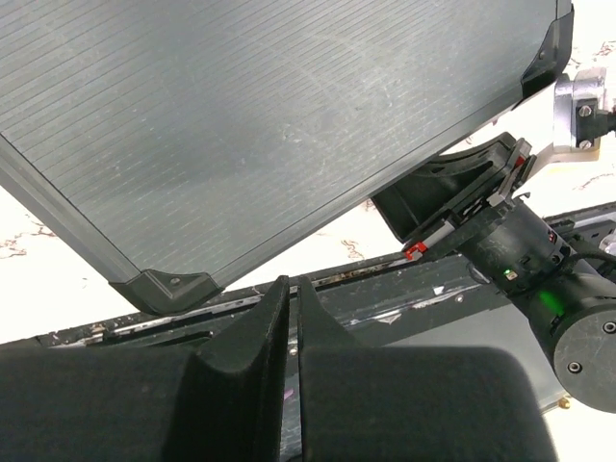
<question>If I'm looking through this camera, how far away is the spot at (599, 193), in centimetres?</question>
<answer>52 centimetres</answer>
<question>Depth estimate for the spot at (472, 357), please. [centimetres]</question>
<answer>3 centimetres</answer>
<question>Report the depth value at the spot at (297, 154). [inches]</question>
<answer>8 inches</answer>
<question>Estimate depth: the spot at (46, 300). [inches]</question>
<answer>12 inches</answer>
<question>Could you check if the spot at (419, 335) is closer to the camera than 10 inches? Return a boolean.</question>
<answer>False</answer>
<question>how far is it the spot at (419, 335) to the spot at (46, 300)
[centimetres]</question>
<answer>44 centimetres</answer>
